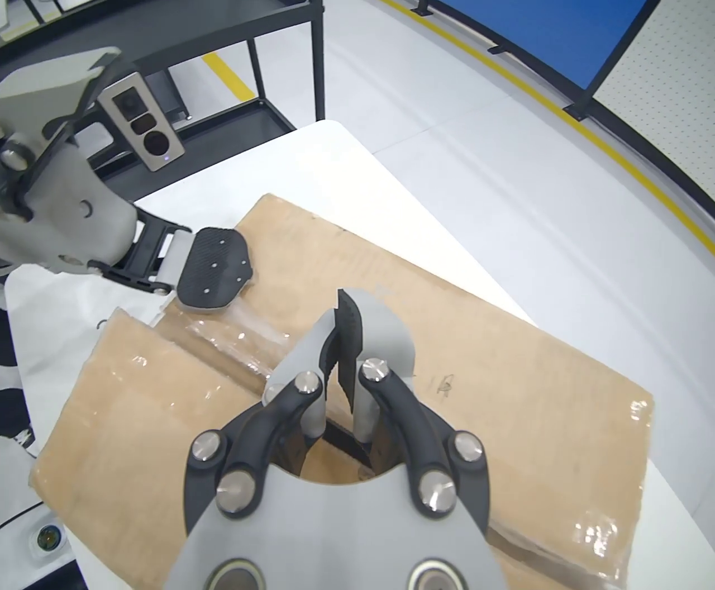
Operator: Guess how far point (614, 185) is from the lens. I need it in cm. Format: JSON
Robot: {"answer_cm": 117.8}
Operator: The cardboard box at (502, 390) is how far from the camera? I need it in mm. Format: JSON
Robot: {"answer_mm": 157}
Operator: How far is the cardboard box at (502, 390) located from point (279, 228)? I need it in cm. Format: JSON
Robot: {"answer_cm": 18.0}
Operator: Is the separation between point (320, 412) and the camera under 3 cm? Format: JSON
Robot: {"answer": false}
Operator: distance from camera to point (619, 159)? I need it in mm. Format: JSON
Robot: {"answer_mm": 1240}
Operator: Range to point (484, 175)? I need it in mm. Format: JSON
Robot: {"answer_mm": 1168}
